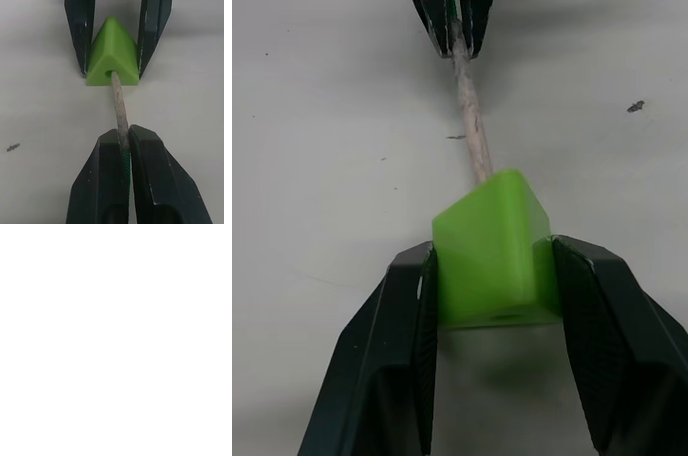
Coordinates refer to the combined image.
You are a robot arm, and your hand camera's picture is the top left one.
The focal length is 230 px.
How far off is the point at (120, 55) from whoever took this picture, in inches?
about 4.8 in

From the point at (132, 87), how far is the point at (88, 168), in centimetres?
about 7.1 cm

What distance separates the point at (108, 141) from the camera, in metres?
about 0.080 m

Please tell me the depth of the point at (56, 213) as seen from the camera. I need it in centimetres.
about 10.0 cm

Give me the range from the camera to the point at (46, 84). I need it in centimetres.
about 13.5 cm

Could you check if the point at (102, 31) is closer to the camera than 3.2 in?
no

